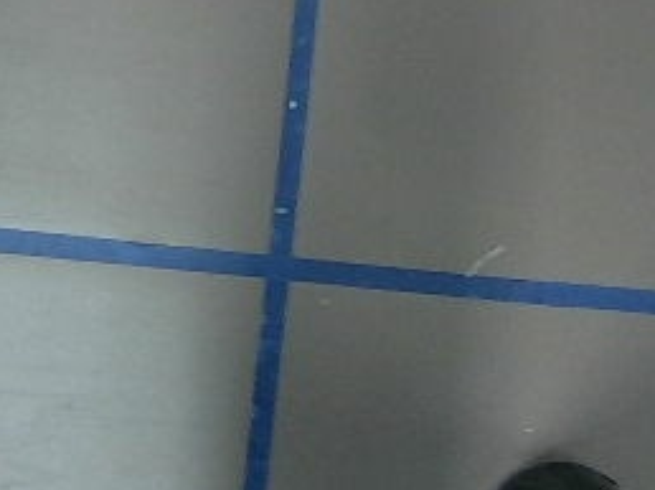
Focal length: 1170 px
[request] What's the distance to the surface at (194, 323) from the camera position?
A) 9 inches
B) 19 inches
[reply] B
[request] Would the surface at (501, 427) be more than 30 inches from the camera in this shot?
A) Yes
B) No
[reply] B
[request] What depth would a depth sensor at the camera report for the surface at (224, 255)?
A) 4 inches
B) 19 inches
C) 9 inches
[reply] B
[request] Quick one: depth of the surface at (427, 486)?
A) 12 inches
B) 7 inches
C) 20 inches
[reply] C
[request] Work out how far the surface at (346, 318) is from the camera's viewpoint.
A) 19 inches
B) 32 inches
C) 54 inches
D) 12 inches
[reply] A
